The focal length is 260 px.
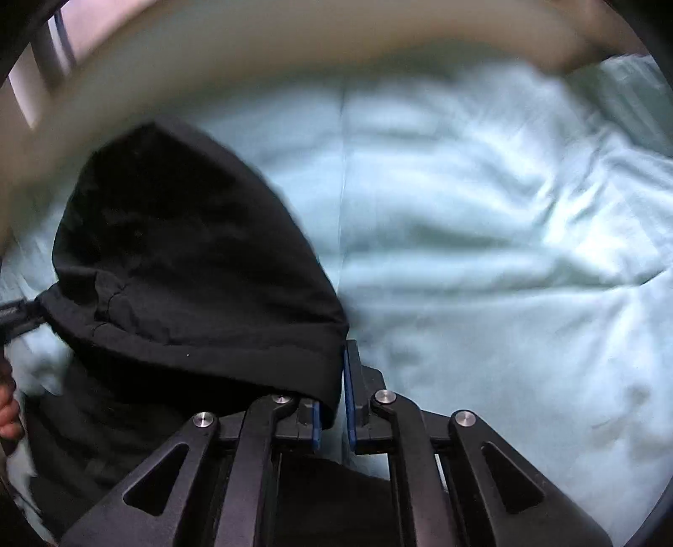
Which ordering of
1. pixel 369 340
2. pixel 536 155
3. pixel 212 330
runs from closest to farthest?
1. pixel 212 330
2. pixel 369 340
3. pixel 536 155

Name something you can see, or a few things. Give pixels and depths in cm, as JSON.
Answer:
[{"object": "pale blue bed", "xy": [484, 253], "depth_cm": 14.1}, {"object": "hood", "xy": [181, 261], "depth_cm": 12.6}]

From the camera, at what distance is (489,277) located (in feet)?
0.441

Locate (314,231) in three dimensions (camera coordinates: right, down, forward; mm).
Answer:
(-14, -32, 169)

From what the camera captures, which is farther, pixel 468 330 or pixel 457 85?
pixel 457 85

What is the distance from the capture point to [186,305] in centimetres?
11.8

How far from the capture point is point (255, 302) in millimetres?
117

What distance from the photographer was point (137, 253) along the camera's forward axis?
0.131 meters

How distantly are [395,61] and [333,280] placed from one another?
290mm

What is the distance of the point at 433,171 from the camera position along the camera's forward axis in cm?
16.9

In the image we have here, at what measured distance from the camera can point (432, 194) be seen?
16.2 centimetres

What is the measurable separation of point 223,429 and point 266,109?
27.9 cm

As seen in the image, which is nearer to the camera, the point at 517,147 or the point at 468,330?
the point at 468,330

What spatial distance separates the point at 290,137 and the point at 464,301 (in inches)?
7.63

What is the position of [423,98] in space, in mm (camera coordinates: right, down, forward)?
(88, -181, 200)

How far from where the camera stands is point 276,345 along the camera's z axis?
0.098 m

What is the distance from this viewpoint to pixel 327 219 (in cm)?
17.1

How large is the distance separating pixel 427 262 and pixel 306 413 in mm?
110
